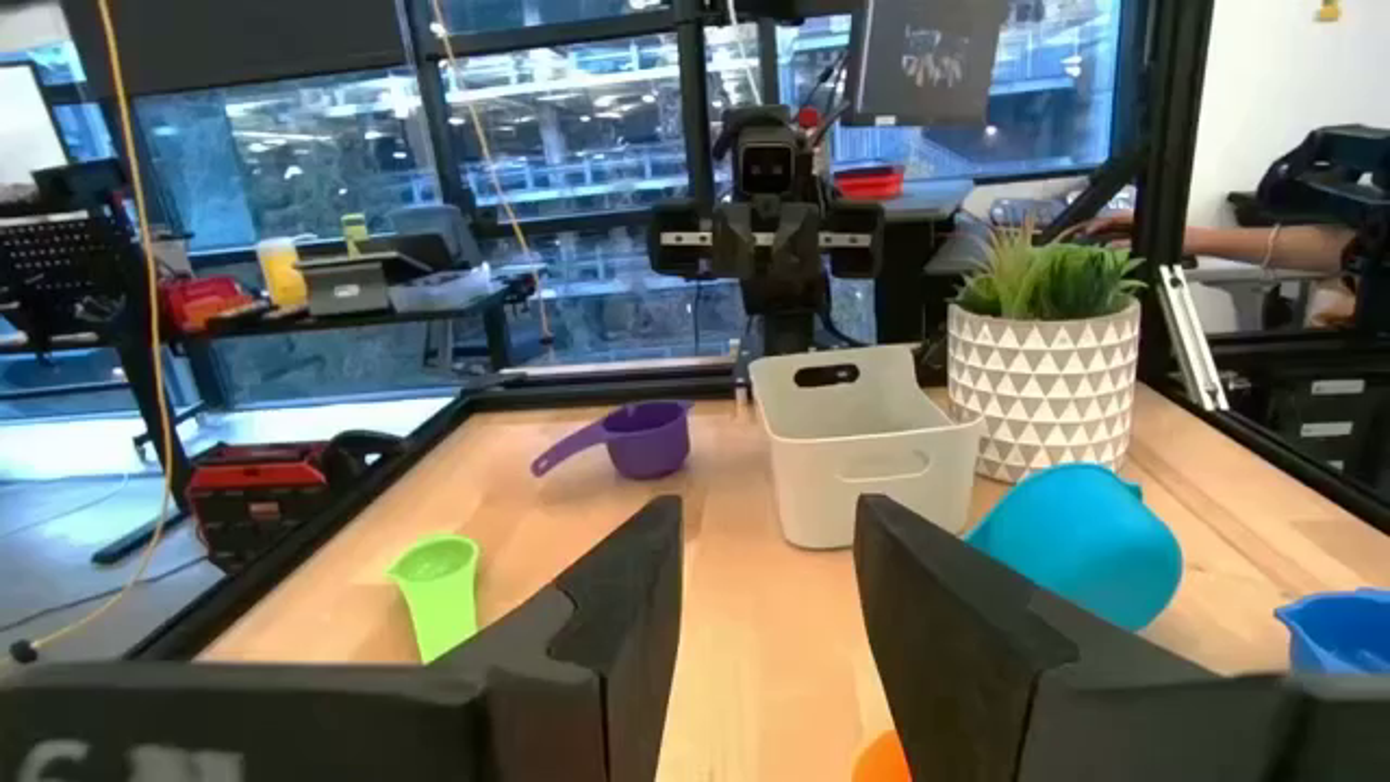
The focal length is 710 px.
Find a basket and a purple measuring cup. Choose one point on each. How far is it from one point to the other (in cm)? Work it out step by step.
Basket: pixel (865, 442), depth ≈ 42.4 cm
Purple measuring cup: pixel (643, 433), depth ≈ 57.5 cm
Difference in the image plane ≈ 14.6 cm
Depth difference = 57.5 - 42.4 = 15.1 cm
Distance = √(difference in the image plane² + depth difference²) = √(14.6² + 15.1²) = 21.0 cm
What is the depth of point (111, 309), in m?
2.13
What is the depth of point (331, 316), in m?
2.11
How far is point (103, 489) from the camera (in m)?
3.27
